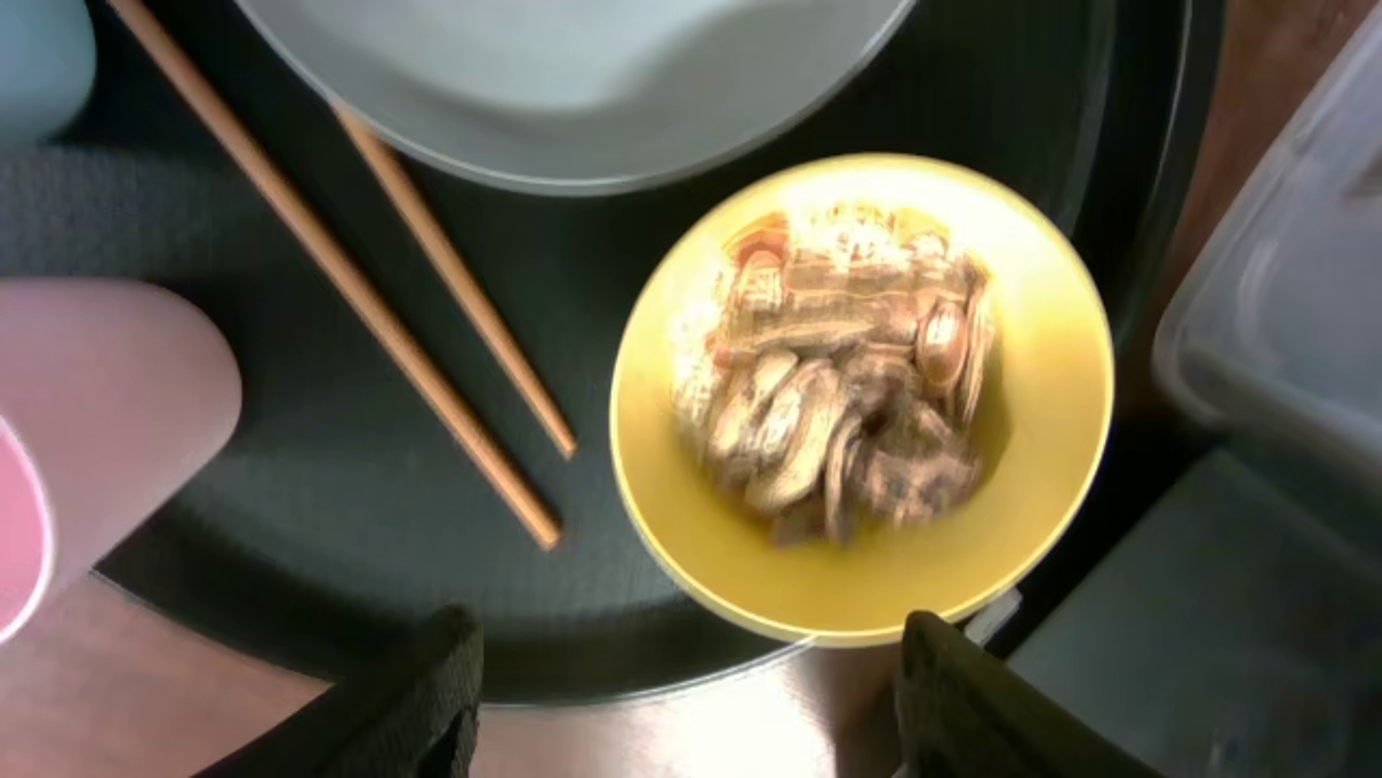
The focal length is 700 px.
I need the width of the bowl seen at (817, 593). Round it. 12 cm.
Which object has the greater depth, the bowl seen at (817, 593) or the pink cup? The bowl.
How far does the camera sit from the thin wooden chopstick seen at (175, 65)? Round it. 18 cm.
